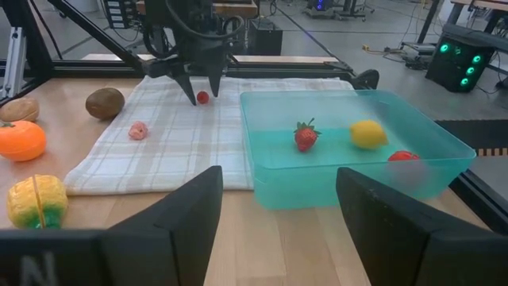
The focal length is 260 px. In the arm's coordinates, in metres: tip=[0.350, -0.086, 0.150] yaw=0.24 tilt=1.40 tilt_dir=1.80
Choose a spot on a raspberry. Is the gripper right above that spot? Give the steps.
Raspberry: at (203, 97)
Going straight down, the gripper lands: below the image
Error right in the image ≈ -0.099 m
Error up in the image ≈ 0.392 m
Image right, in the arm's axes = (cos(yaw), sin(yaw)) = (cos(0.24), sin(0.24)) = (0.971, 0.238)
Image up, in the arm's axes = (-sin(yaw), cos(yaw)) = (-0.238, 0.971)
Move = error right * image right + error up * image up = -0.099 * (0.971, 0.238) + 0.392 * (-0.238, 0.971) = (-0.189, 0.357) m
Goal = tip + move = (0.350, -0.086) + (-0.189, 0.357) = (0.161, 0.271) m
Length of the move = sqrt((-0.189)^2 + 0.357^2) = 0.404 m
Lined up (within 0.02 m)? 0.404 >= 0.02, so no
